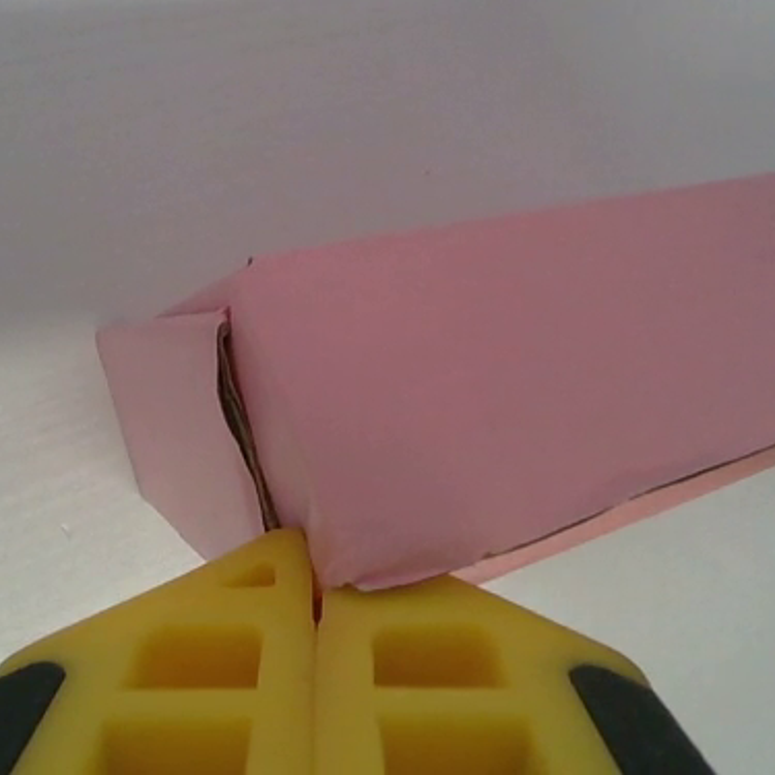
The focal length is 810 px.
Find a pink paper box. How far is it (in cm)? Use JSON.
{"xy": [443, 393], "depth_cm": 9.1}
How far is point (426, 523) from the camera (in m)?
0.08
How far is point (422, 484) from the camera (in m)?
0.09
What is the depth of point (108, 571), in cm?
17.5
